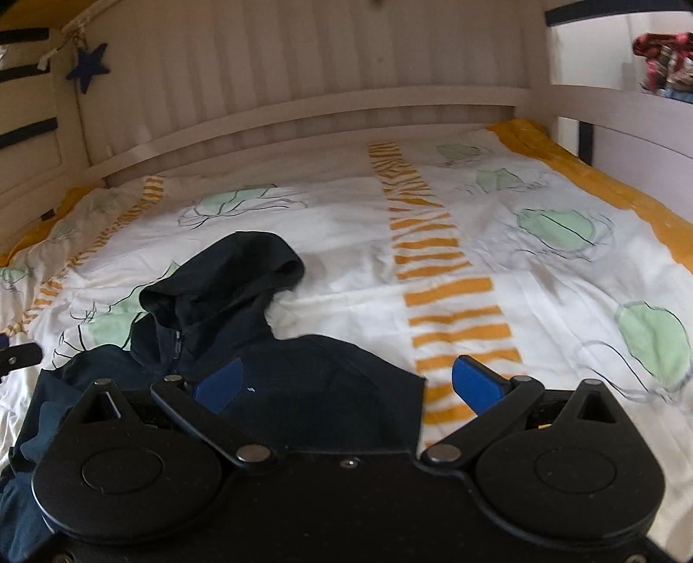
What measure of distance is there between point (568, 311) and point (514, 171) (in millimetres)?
507

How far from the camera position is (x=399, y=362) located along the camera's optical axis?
271 mm

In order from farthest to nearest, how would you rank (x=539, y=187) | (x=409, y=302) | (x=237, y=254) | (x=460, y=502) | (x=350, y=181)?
1. (x=350, y=181)
2. (x=539, y=187)
3. (x=237, y=254)
4. (x=409, y=302)
5. (x=460, y=502)

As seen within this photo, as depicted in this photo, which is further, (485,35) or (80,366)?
(485,35)

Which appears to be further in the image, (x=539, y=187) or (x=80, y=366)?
(x=539, y=187)

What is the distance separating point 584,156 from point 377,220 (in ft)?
2.31

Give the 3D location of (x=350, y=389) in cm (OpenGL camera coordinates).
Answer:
(0.0, -8.1, -23.6)

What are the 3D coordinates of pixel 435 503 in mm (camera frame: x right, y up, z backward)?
(14, -37, -44)

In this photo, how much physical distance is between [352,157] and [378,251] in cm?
53.9

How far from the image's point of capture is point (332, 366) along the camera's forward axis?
260mm

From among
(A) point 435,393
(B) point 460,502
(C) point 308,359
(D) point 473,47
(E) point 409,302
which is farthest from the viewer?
(D) point 473,47

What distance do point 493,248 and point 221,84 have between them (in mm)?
1063

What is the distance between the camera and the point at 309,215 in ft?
1.78

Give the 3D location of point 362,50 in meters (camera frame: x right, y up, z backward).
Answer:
(0.040, 0.771, -0.867)

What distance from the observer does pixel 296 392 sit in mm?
240

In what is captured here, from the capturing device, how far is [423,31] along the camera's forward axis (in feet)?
2.68

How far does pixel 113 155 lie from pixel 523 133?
5.066 ft

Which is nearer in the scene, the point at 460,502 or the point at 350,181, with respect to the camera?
the point at 460,502

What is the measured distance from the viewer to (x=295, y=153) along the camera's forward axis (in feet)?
3.18

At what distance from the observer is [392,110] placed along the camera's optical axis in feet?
3.18

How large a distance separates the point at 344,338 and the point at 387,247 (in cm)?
18.1

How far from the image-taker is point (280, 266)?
1.325 ft

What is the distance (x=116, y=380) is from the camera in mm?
279
